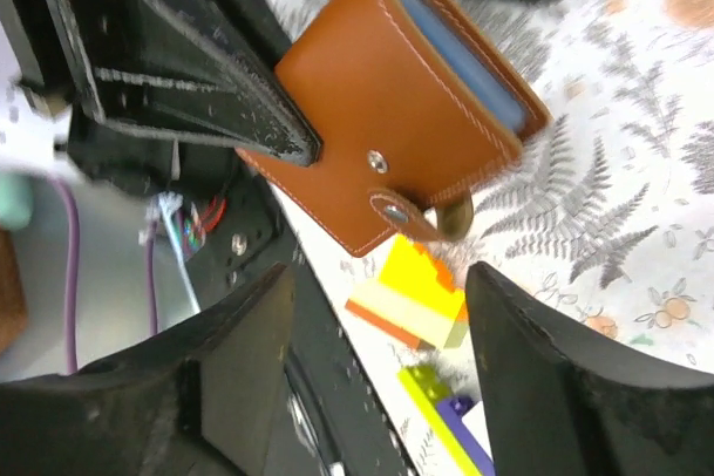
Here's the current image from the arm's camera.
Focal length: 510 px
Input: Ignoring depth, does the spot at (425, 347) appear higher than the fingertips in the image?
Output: No.
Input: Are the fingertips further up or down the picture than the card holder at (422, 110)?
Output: In the picture, the fingertips appear further down.
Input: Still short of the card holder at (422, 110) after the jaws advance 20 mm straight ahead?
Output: yes
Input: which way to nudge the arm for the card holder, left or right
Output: To reach the card holder, the hand has to go right.
